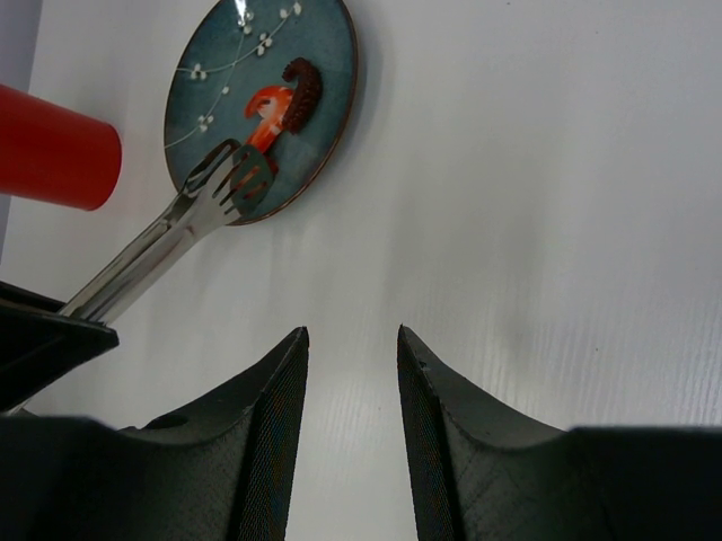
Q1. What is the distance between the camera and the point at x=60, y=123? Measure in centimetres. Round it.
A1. 44 cm

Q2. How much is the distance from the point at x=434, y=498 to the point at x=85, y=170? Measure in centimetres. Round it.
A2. 51 cm

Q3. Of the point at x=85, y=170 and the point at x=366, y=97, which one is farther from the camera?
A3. the point at x=85, y=170

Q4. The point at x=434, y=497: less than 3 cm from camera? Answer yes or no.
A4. no

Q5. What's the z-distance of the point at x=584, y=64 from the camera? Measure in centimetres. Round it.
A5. 26 cm

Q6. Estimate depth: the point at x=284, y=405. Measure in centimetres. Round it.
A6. 10 cm

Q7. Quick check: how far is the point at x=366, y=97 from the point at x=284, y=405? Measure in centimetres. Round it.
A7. 28 cm

